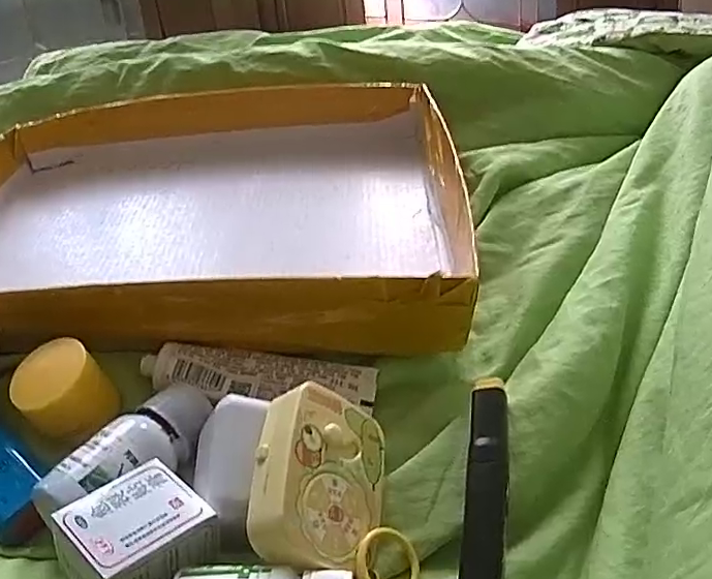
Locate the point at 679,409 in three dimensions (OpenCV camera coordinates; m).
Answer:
(0.104, 0.031, 0.181)

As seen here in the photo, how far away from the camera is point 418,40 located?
585 millimetres

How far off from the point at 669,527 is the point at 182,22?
1205 mm

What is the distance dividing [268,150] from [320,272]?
0.481 ft

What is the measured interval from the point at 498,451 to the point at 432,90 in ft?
1.00

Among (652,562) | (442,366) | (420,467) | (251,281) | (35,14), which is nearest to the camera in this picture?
(652,562)

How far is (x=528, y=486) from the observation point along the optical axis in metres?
0.23

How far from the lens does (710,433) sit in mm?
160

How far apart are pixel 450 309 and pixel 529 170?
17.0cm

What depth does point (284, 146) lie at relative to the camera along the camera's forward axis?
0.44 meters

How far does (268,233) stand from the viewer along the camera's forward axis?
1.193 ft

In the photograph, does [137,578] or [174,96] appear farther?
[174,96]

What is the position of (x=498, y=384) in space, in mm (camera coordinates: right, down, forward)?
(54, 33, 235)

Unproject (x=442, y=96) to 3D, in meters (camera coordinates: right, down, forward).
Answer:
(0.067, -0.141, 0.447)

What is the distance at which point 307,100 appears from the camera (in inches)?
17.40

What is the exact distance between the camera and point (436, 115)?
391 millimetres

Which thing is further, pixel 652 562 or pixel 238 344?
pixel 238 344

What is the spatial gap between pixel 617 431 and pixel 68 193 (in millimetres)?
378

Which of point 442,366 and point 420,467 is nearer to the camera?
point 420,467

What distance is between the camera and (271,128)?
0.45 metres

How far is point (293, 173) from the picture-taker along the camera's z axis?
1.364 feet

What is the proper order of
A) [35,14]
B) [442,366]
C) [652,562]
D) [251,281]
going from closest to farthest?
[652,562] < [251,281] < [442,366] < [35,14]

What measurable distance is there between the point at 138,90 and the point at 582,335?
39.3 cm
